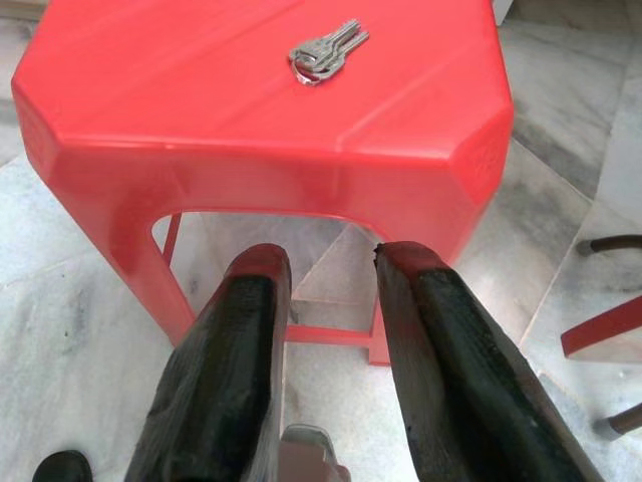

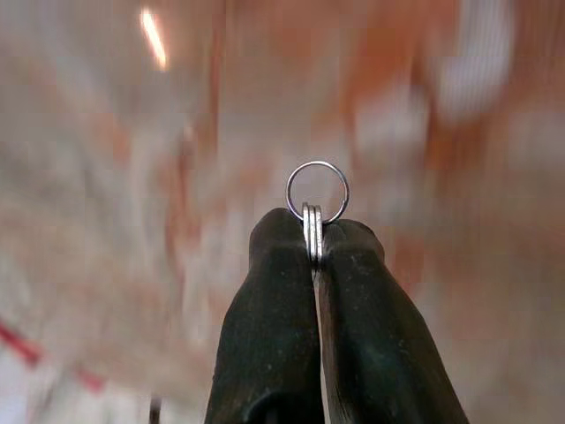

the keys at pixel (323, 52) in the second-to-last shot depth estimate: 21.0 centimetres
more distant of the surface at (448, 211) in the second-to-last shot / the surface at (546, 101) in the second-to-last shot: the surface at (546, 101) in the second-to-last shot
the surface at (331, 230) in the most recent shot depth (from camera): 8.6 centimetres
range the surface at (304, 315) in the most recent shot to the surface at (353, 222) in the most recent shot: 4.3 centimetres
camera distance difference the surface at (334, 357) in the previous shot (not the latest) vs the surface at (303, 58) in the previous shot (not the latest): 37.9 centimetres
